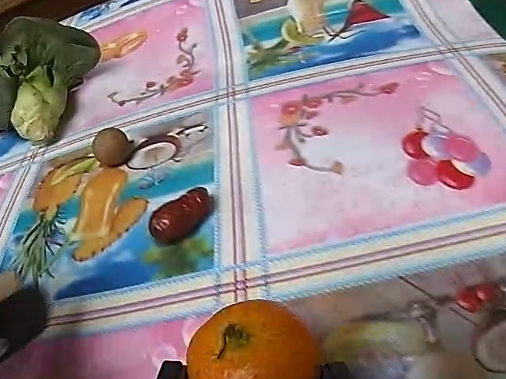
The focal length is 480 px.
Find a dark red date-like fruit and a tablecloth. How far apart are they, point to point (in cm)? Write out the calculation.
Dark red date-like fruit: pixel (182, 216), depth ≈ 20.8 cm
Tablecloth: pixel (394, 152), depth ≈ 21.7 cm
Offset in the image plane ≈ 10.3 cm
Depth offset = 21.7 − 20.8 = 0.9 cm
Straight-line distance = √(offset in the image plane² + depth offset²) = √(10.3² + 0.9²) = 10.3 cm
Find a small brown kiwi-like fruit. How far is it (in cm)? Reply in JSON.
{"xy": [111, 146], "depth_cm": 25.9}
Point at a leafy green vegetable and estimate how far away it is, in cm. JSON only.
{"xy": [24, 86], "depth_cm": 29.9}
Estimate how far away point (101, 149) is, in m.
0.260
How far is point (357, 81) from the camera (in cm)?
26.6
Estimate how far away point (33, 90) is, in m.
0.298
